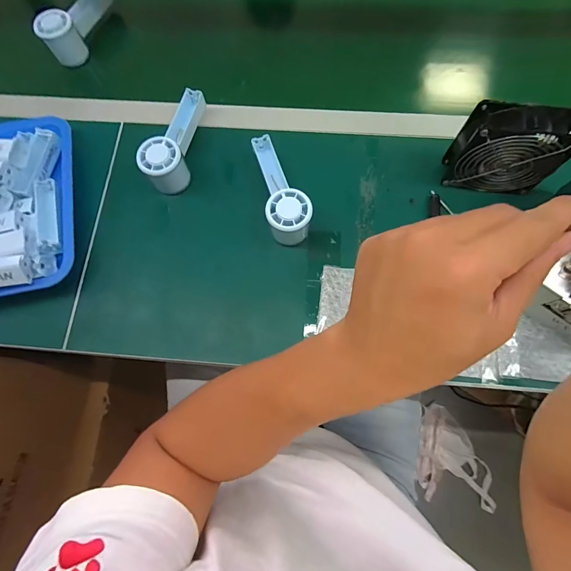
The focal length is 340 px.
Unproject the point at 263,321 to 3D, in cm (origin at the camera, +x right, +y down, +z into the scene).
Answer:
(-2.9, 4.7, 46.2)

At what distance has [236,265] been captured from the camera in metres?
0.472

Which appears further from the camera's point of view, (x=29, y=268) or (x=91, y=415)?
(x=91, y=415)

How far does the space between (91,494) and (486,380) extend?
42.1 cm

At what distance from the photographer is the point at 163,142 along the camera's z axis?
44.7 centimetres

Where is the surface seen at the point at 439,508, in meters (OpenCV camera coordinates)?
(0.441, 0.637, 1.008)

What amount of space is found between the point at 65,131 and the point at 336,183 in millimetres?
396

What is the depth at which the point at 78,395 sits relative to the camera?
2.171 feet

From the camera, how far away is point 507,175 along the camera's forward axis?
43.5 centimetres

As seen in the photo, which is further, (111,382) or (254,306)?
(111,382)

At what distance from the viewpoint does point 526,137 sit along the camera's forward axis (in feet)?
1.275

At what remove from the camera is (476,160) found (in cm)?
42.2

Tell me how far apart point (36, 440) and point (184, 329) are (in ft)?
1.184

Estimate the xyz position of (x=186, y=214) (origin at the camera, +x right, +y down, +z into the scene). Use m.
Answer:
(-0.142, -0.103, 0.491)

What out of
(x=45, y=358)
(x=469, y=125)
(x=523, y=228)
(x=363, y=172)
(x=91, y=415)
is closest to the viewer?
(x=523, y=228)

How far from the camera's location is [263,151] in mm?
477

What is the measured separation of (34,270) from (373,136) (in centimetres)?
49.2

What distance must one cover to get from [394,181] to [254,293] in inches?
10.07

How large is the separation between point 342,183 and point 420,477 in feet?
3.112

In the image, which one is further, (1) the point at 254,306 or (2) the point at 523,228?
(1) the point at 254,306

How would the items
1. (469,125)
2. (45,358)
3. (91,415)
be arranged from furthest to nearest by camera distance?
(91,415) > (45,358) > (469,125)

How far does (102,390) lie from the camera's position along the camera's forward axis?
71.8 centimetres

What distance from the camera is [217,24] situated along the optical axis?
1.021 metres
